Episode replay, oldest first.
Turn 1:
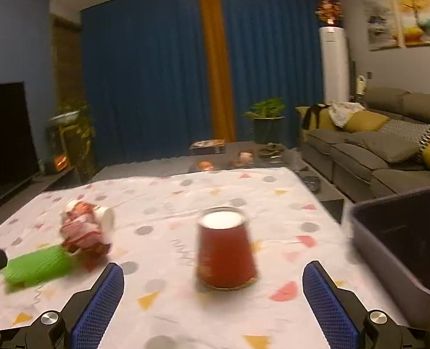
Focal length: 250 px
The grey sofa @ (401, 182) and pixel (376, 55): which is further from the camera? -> Pixel (376, 55)
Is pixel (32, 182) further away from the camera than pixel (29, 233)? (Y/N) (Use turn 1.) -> Y
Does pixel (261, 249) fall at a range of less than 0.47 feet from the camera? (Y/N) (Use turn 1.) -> N
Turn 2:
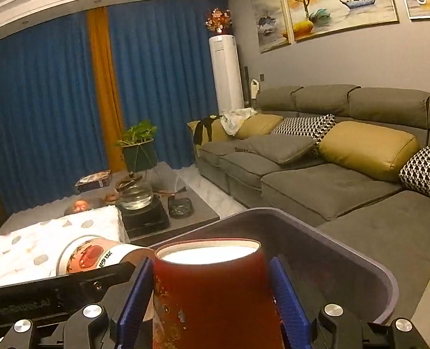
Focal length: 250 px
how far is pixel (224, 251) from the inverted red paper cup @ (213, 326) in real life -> Roughly 0.1 feet
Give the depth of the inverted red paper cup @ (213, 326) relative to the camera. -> Roughly 0.3 feet
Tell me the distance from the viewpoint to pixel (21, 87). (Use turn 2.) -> Roughly 7.9 feet
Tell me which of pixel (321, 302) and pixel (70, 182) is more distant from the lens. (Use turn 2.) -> Pixel (70, 182)
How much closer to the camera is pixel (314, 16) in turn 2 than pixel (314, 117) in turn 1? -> 2.4 feet
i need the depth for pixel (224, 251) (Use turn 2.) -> Roughly 0.3 feet
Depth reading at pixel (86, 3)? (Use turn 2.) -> Roughly 7.7 feet
